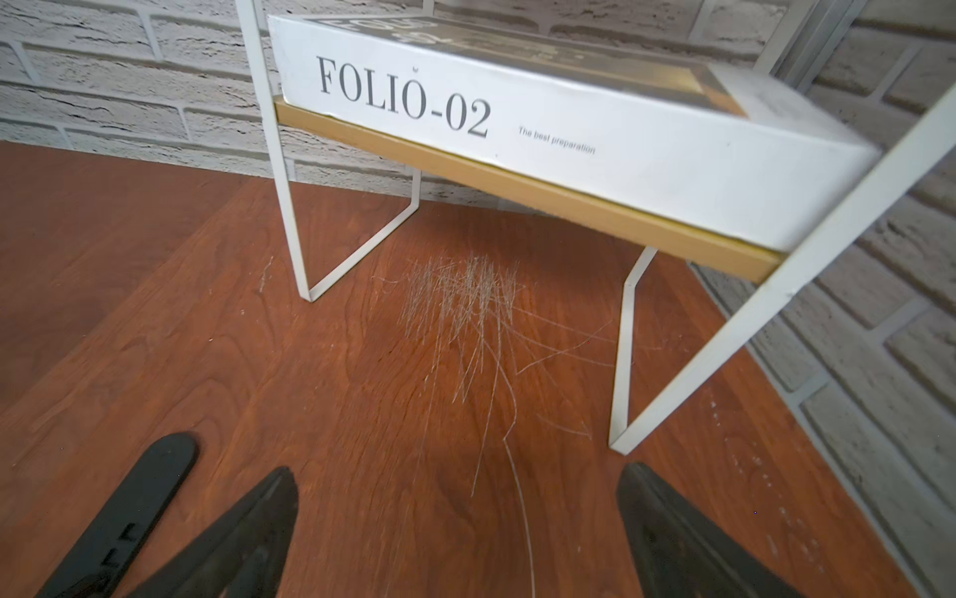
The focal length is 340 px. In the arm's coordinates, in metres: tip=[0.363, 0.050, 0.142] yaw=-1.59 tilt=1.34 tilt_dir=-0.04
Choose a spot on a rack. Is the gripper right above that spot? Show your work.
Rack: pixel (518, 190)
Where the gripper would land: below the image
Offset right in the image ≈ 0.025 m
Offset up in the image ≈ 0.126 m
Image right, in the arm's axes = (cos(yaw), sin(yaw)) = (cos(-1.59), sin(-1.59)) = (-0.019, -1.000)
Image up, in the arm's axes = (-sin(yaw), cos(yaw)) = (1.000, -0.019)
Move = offset right · image right + offset up · image up = 0.025 · (-0.019, -1.000) + 0.126 · (1.000, -0.019) = (0.126, -0.027) m
Target = tip + move = (0.363, 0.050) + (0.126, -0.027) = (0.489, 0.023) m
Length of the move = √(0.126² + (-0.027)²) = 0.129 m
Lined up (within 0.02 m)? 0.129 ≥ 0.02, so no
